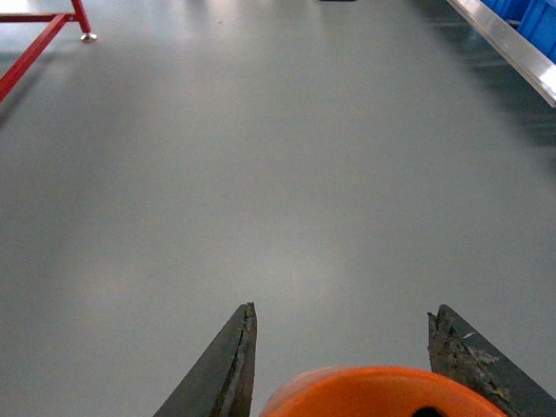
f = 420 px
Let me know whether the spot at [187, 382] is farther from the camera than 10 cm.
no
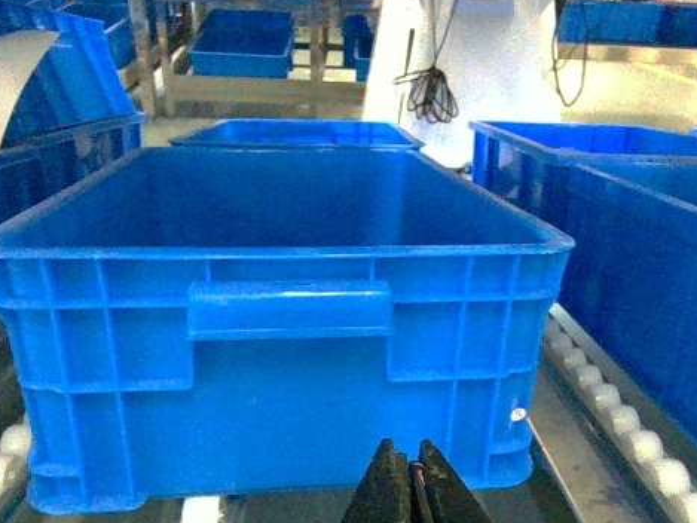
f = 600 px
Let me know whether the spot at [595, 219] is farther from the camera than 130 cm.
no
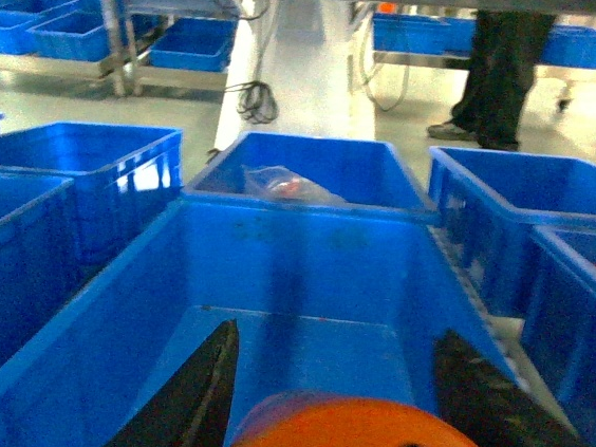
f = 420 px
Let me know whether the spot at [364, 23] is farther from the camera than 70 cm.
yes
